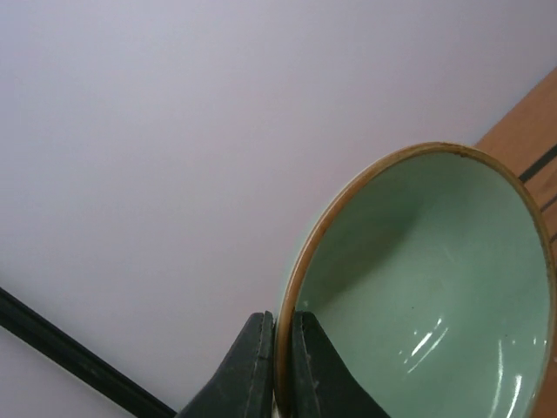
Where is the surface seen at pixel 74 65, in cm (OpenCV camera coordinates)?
(-28.4, -20.4, 47.6)

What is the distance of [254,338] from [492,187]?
0.344 feet

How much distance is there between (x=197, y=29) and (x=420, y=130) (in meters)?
0.406

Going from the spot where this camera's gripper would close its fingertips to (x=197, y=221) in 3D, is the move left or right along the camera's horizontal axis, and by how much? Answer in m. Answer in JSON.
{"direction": "left", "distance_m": 0.128}

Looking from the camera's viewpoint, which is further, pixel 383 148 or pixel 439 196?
pixel 383 148

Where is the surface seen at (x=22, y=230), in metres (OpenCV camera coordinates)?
(-0.382, 0.031, 0.508)

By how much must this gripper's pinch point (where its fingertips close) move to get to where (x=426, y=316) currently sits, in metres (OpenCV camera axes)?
(0.064, 0.011, 0.051)

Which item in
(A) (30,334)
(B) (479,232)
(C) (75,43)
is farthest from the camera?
(A) (30,334)

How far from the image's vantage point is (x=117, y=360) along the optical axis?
0.579 m

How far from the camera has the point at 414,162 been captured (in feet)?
0.369

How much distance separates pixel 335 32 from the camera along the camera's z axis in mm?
538

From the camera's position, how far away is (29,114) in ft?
1.567

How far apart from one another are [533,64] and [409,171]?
27.54 inches

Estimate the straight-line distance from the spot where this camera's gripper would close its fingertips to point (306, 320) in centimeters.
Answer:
1.4

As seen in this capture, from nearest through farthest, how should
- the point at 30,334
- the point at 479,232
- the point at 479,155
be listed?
the point at 479,155, the point at 479,232, the point at 30,334

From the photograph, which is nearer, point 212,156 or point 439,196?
point 439,196

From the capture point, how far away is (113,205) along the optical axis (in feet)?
1.726

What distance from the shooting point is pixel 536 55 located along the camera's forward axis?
613mm

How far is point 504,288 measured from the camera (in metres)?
0.141

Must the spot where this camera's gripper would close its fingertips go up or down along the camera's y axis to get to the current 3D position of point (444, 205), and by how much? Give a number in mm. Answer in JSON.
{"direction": "up", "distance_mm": 36}

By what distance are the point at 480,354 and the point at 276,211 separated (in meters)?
0.450

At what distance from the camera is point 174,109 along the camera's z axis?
0.514m

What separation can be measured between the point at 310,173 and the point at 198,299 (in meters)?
0.286

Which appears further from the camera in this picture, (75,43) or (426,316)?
(75,43)

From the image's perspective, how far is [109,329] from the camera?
0.565 metres

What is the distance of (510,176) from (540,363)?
0.245 ft

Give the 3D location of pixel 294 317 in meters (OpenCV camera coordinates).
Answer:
(0.005, 0.027, 0.087)
